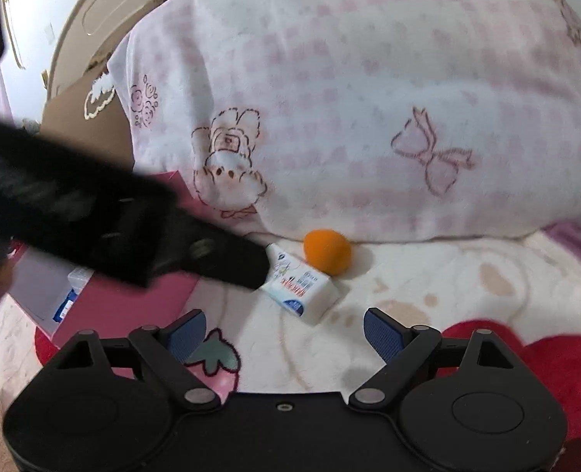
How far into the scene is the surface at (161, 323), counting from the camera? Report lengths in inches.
around 9.9in
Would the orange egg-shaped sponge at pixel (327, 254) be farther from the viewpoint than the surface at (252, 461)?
yep
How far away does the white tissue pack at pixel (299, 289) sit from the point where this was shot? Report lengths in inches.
around 9.2in
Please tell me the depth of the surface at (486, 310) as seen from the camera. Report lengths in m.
around 0.185m
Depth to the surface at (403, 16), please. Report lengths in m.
around 0.190m
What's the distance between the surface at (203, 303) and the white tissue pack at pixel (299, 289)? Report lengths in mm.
around 107mm
